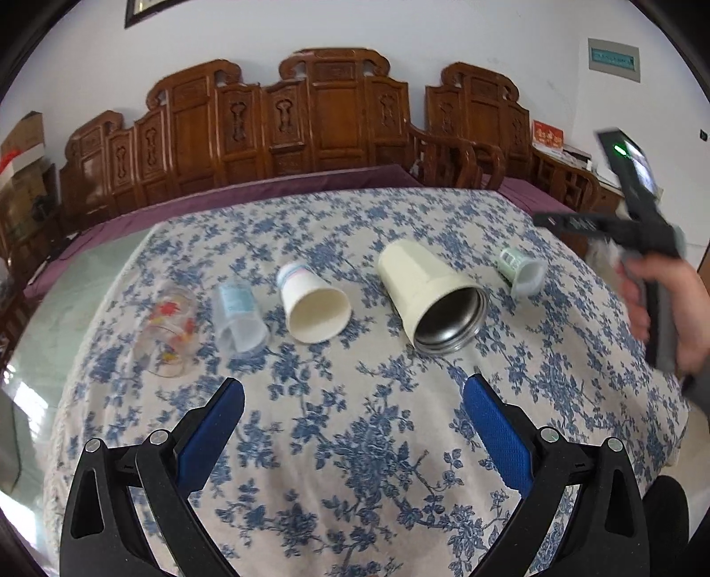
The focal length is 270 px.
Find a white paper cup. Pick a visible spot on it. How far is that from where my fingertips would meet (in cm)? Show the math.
Where the fingertips would meet: pixel (354, 372), depth ≈ 13.1 cm
White paper cup: pixel (319, 309), depth ≈ 28.6 cm
Forward = object depth - fingertip depth = 28.6 - 13.1 = 15.5 cm
Right of the fingertips ≈ -3.7 cm
Down from the fingertips ≈ -2.7 cm
Total distance = sqrt(forward^2 + right^2 + down^2) = sqrt(15.5^2 + (-3.7)^2 + (-2.7)^2) = 16.2 cm
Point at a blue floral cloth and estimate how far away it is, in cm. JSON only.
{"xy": [353, 465], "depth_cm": 20.1}
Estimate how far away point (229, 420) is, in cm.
9.8
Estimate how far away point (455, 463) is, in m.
0.198
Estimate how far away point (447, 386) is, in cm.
25.8
